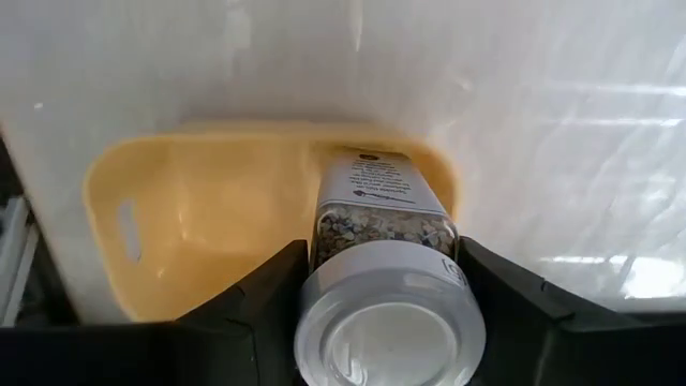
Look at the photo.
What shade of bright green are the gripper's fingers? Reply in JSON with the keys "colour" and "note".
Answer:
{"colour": "black", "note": "The gripper's fingers are black, not green."}
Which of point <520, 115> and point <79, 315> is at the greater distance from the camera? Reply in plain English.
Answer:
Point <79, 315> is the more distant one.
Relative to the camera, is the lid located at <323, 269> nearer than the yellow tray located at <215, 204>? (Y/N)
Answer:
Y
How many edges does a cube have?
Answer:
Twelve edges.
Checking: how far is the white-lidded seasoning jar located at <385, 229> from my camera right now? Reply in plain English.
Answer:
Roughly 0.099 m from the viewpoint.
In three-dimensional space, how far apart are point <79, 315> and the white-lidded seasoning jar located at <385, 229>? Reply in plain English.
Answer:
Roughly 0.268 m in a straight line.
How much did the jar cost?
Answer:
Can't tell from the photo.
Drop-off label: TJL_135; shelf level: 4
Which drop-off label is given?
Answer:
The drop-off label is TJL_135.
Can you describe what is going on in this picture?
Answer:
A black gripper is holding a jar with a pale lid and a printed label, with coarse, speckled contents visible through its clear side. Below it is a yellow-orange tray with rounded corners, resting on a shiny, pale surface.
